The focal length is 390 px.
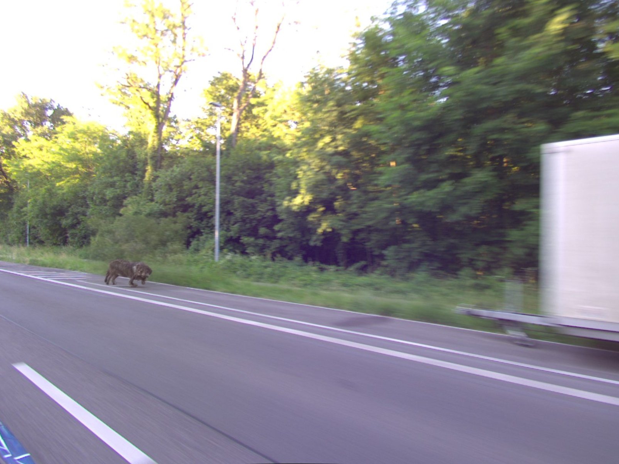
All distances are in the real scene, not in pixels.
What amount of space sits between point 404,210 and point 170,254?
333 inches

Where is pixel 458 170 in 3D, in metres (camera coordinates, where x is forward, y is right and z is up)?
(12.49, 4.74, 1.92)

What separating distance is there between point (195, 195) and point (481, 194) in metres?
17.5

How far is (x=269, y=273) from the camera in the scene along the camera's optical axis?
1643 cm

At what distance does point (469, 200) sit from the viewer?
12.3 meters

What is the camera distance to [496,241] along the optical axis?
13.2m

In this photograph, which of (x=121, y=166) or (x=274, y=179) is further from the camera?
(x=121, y=166)

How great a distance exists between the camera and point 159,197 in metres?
25.6

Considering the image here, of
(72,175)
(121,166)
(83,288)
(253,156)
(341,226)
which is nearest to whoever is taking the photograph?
(83,288)

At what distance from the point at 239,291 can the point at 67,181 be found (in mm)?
32917

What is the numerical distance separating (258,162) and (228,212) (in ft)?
11.6

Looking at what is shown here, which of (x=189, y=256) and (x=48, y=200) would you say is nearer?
(x=189, y=256)

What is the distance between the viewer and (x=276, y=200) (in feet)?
70.4

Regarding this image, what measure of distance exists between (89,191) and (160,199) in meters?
10.2

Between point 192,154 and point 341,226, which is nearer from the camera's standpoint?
point 341,226

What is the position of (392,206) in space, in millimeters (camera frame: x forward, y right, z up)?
(13139, 2810, 831)

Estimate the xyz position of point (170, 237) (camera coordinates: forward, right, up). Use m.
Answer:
(13.28, -4.86, -0.19)

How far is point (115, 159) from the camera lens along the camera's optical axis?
99.4 feet

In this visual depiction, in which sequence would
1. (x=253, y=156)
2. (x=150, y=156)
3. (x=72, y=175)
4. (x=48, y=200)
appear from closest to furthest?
(x=253, y=156) → (x=150, y=156) → (x=48, y=200) → (x=72, y=175)

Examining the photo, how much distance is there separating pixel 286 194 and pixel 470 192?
29.6ft

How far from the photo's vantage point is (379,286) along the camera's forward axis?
1296cm

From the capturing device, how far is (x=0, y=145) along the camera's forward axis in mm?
47224

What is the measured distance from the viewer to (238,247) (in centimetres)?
2290
